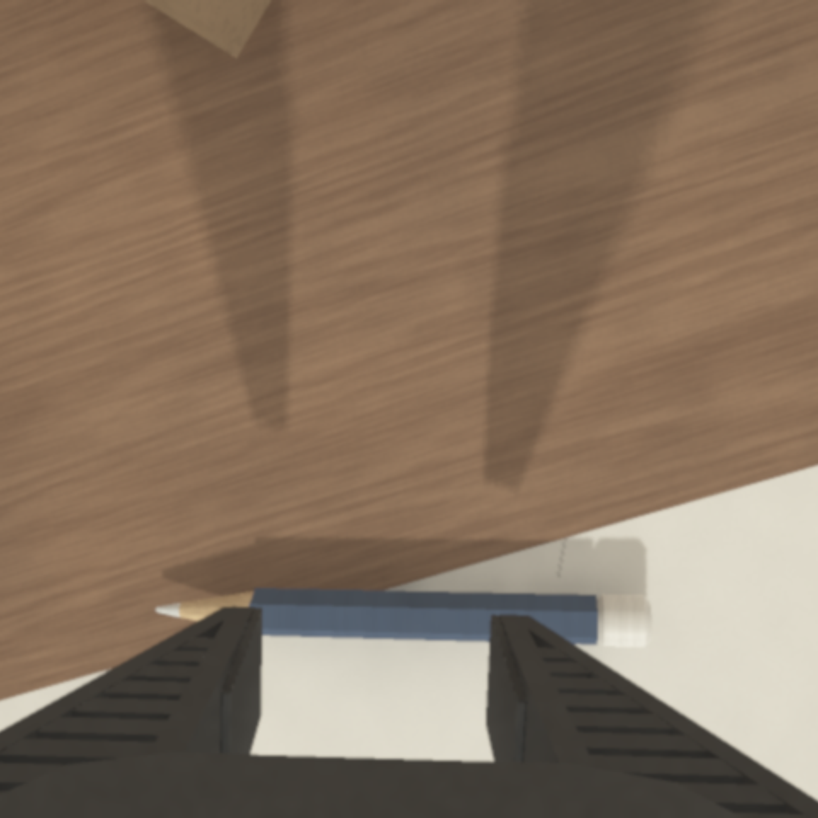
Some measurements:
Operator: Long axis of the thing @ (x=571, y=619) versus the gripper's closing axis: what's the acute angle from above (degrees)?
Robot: 2°
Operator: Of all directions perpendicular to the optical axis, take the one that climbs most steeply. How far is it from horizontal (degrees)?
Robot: 8°
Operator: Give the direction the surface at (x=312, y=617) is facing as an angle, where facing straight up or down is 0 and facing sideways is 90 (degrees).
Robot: 0°
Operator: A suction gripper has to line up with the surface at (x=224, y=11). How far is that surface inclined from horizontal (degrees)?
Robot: 90°
